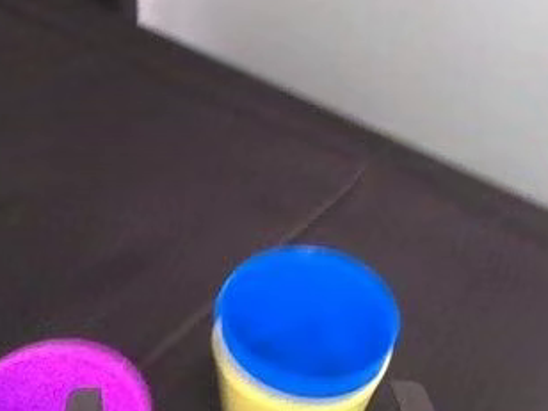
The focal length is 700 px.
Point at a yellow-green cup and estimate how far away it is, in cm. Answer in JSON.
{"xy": [306, 321], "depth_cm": 28.7}
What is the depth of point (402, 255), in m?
0.407
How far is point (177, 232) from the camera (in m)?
0.420
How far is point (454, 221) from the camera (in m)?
0.430
